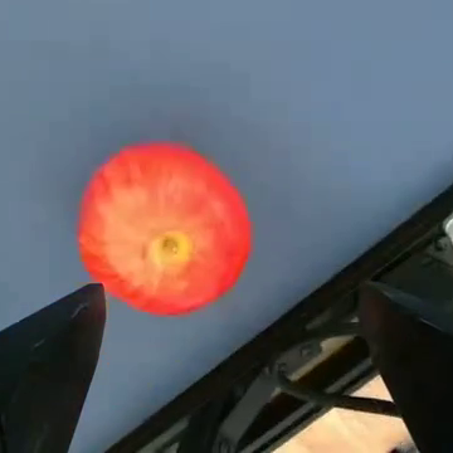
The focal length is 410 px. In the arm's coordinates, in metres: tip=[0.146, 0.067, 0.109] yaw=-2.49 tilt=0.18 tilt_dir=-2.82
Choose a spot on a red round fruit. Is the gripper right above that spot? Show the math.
Red round fruit: pixel (164, 227)
Spot straight below the gripper: (197, 228)
Offset right in the picture ≈ -0.013 m
Offset up in the picture ≈ 0.001 m
Picture right, in the arm's axes = (cos(yaw), sin(yaw)) = (cos(-2.49), sin(-2.49)) = (-0.795, -0.606)
Picture up, in the arm's axes = (-sin(yaw), cos(yaw)) = (0.606, -0.795)
Move = offset right · picture right + offset up · picture up = -0.013 · (-0.795, -0.606) + 0.001 · (0.606, -0.795) = (0.011, 0.007) m
Goal = tip + move = (0.146, 0.067) + (0.011, 0.007) = (0.157, 0.074) m
Length of the move = √(0.011² + 0.007²) = 0.013 m
Lined up (within 0.02 m)? 0.013 < 0.02, so yes
